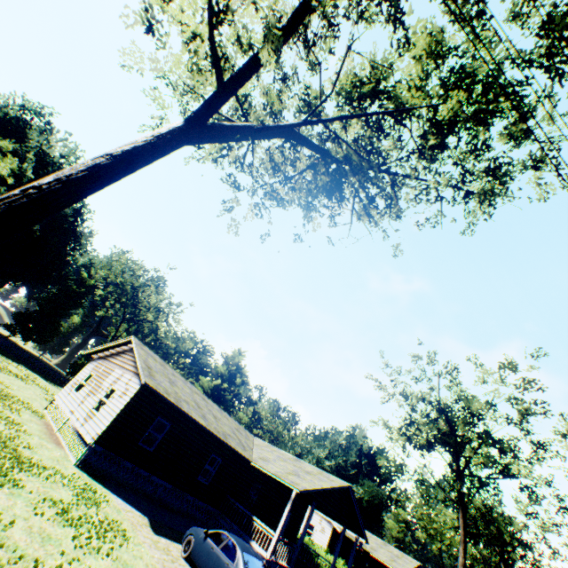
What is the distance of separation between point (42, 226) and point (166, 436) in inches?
2063

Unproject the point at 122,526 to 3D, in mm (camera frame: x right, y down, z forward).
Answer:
(-6015, 9014, 10547)

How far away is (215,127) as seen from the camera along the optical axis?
278 inches

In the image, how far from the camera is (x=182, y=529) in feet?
48.9

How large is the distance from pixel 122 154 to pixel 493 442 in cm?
3056

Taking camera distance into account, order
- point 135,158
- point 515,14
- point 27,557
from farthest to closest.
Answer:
point 515,14 → point 27,557 → point 135,158

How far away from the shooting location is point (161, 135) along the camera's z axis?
6008 mm

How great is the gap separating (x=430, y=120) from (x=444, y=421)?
27798 millimetres

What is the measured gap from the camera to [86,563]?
722 cm

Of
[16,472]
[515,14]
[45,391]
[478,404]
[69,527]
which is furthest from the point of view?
[45,391]

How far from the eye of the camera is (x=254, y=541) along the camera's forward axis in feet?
53.9

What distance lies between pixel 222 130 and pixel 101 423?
15.8 metres

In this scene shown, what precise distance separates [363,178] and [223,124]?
6.72 m

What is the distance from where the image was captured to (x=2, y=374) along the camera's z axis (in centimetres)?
2266

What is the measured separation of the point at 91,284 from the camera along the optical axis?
7381 cm

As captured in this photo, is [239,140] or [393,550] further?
[393,550]

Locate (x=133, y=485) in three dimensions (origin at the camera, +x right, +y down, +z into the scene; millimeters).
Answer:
(-8140, 10925, 15367)

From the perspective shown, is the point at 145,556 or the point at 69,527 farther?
the point at 145,556

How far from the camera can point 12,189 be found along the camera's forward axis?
45.8 m

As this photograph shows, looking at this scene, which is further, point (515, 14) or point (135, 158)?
point (515, 14)

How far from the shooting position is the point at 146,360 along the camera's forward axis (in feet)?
59.0

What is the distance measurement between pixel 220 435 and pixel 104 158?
17660 millimetres

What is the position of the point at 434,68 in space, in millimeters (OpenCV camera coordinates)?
(4531, -6483, 8555)
